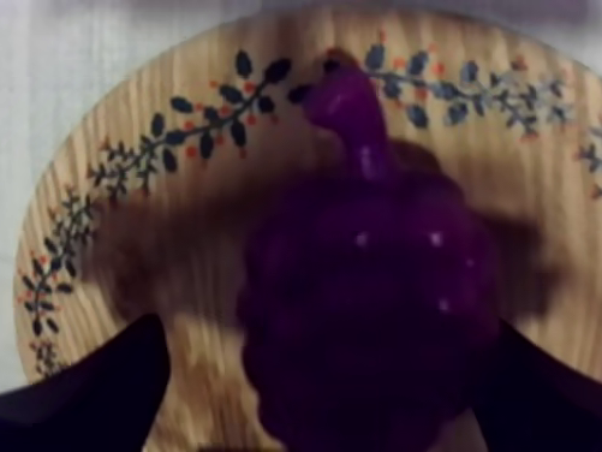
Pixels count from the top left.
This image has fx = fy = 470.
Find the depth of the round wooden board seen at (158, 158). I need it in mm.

Approximately 140 mm

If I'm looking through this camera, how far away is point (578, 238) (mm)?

Approximately 121 mm

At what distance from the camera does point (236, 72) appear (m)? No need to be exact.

Approximately 0.13 m

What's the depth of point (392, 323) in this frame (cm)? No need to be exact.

Approximately 10 cm

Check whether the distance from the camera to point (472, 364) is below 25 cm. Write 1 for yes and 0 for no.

1

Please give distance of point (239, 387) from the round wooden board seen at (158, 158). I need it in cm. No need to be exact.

Approximately 9 cm

